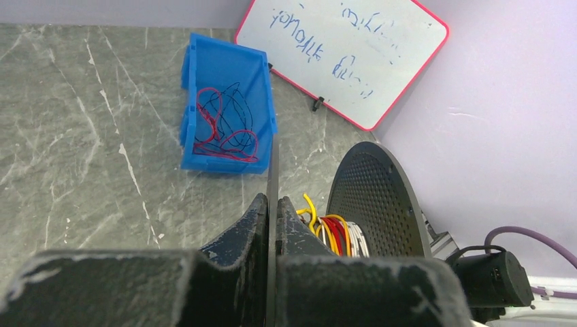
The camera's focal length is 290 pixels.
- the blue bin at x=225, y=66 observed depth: 23.8 in.
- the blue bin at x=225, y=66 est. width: 6.1 in.
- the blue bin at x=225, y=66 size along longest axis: 9.9 in.
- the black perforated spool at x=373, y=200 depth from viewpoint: 6.6 in.
